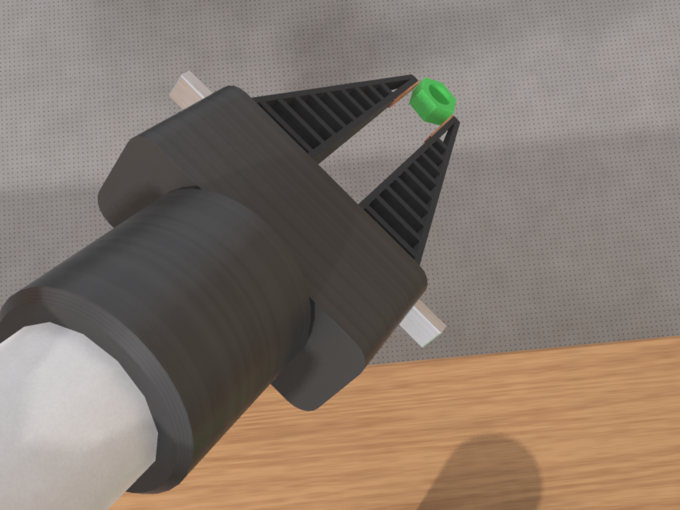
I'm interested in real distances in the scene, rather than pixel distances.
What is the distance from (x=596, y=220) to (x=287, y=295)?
1385 mm

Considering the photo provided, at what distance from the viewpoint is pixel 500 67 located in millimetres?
1594

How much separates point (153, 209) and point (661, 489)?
1.549ft

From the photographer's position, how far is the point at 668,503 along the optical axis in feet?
1.914

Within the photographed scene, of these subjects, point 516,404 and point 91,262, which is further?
point 516,404

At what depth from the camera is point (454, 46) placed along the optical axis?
160.2cm

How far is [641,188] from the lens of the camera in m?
1.550

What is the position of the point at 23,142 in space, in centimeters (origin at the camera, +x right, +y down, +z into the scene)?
(-59.2, -21.0, 157.8)

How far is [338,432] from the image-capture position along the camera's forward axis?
594mm

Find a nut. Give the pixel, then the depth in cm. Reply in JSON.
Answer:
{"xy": [433, 101], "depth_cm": 39.3}

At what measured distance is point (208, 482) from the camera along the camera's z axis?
58.9cm

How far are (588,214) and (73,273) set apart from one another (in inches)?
56.26

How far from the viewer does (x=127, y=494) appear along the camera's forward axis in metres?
0.588

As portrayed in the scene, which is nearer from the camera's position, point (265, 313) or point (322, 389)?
point (265, 313)

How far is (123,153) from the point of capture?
267 mm

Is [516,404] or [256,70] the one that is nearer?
[516,404]

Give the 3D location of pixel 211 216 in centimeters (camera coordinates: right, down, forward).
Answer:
(-3.7, -1.1, 24.1)
